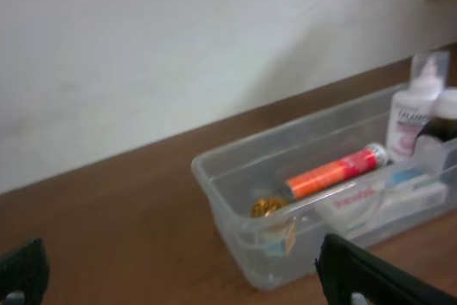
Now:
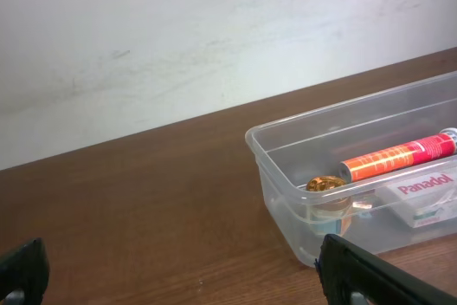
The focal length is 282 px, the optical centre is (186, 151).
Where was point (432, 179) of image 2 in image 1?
[359, 193]
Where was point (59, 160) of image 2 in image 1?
[8, 199]
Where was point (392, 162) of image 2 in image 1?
[327, 178]
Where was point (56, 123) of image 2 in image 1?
[3, 159]
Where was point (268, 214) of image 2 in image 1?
[221, 238]
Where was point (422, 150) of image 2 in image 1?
[351, 165]
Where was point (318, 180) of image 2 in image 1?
[262, 203]
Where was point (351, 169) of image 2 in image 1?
[293, 187]
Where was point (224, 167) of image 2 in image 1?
[179, 193]
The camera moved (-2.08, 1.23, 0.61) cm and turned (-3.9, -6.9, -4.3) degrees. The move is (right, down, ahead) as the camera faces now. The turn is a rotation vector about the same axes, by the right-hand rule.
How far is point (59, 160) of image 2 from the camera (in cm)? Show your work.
Match in image 1: (8, 199)
Lens distortion: small
Corrected for the turn = (8, 199) rotated by (3.9, 6.9, 4.3) degrees = (51, 166)
Parallax in x = 51 − 59 = -8 px, too small to triangulate
Estimated depth ≈ 59.7 cm
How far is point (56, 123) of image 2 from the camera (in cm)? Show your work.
Match in image 1: (3, 159)
Lens distortion: small
Corrected for the turn = (3, 159) rotated by (3.9, 6.9, 4.3) degrees = (48, 128)
Parallax in x = 48 − 56 = -8 px, too small to triangulate
Estimated depth ≈ 59.3 cm
